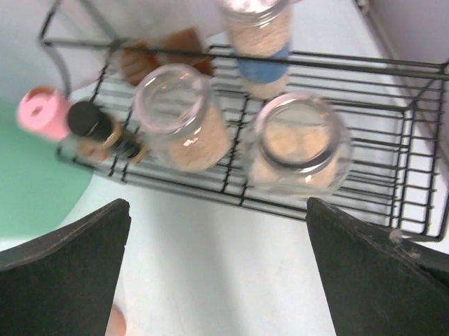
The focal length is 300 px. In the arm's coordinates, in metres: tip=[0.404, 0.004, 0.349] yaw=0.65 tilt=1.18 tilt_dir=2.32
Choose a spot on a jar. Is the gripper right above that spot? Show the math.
Jar: pixel (177, 112)
Where the gripper would land: (270, 239)
Offset right in the picture ≈ -0.059 m
Offset up in the picture ≈ 0.100 m
Picture right, in the arm's axes = (cos(yaw), sin(yaw)) = (cos(0.65), sin(0.65)) = (0.796, 0.605)
Picture up, in the arm's axes = (-sin(yaw), cos(yaw)) = (-0.605, 0.796)
Move = offset right * picture right + offset up * picture up = -0.059 * (0.796, 0.605) + 0.100 * (-0.605, 0.796) = (-0.107, 0.044) m
New position = tip + move = (0.404, 0.004) + (-0.107, 0.044) = (0.297, 0.048) m
Length of the move = sqrt((-0.107)^2 + 0.044^2) = 0.116 m
Lined up (within 0.02 m)? 0.116 >= 0.02, so no
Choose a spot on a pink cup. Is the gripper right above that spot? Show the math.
Pink cup: pixel (43, 108)
Where the gripper would land: (270, 239)
Offset right in the picture ≈ -0.195 m
Offset up in the picture ≈ 0.115 m
Picture right, in the arm's axes = (cos(yaw), sin(yaw)) = (cos(0.65), sin(0.65)) = (0.796, 0.605)
Picture up, in the arm's axes = (-sin(yaw), cos(yaw)) = (-0.605, 0.796)
Move = offset right * picture right + offset up * picture up = -0.195 * (0.796, 0.605) + 0.115 * (-0.605, 0.796) = (-0.225, -0.026) m
New position = tip + move = (0.404, 0.004) + (-0.225, -0.026) = (0.179, -0.022) m
Length of the move = sqrt((-0.225)^2 + (-0.026)^2) = 0.226 m
Lined up (within 0.02 m)? 0.226 >= 0.02, so no
